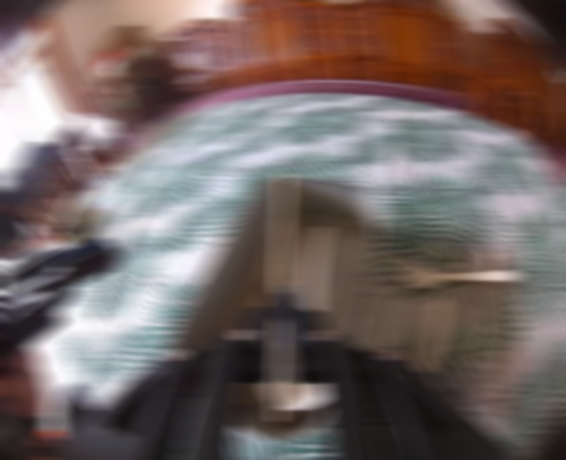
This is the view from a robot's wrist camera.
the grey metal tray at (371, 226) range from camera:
20 cm
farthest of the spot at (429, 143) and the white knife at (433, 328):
the spot at (429, 143)
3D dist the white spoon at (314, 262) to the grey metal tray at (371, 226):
7 cm
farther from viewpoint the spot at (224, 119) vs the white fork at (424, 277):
the spot at (224, 119)
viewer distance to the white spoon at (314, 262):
19 cm
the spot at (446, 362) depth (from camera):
12 cm
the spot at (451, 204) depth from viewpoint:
21 cm
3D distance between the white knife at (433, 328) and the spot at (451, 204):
16 cm
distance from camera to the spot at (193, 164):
39 cm
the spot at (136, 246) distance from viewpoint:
29 cm
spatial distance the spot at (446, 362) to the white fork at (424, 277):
8 cm
